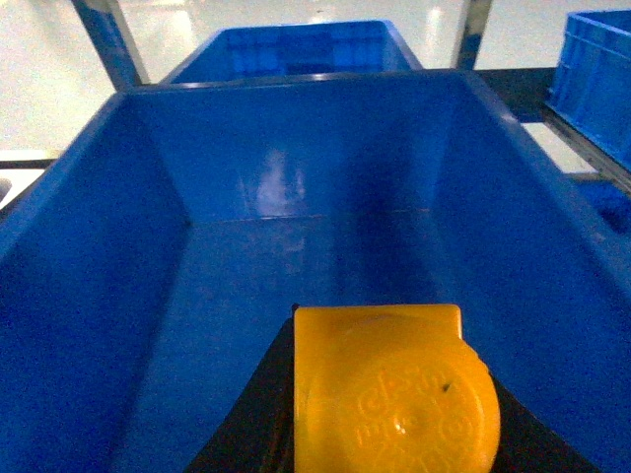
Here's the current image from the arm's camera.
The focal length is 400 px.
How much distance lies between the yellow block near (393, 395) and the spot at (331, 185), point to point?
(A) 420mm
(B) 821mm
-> (A)
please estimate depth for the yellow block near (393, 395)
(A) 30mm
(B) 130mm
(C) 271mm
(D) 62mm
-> (D)
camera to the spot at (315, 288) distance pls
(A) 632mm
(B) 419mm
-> (B)
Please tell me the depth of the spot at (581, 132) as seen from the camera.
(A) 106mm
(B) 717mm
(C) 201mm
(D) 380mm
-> (B)
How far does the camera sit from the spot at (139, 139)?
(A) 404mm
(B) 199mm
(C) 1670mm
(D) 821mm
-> (A)
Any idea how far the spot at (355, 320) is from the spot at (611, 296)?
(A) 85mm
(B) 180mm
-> (B)
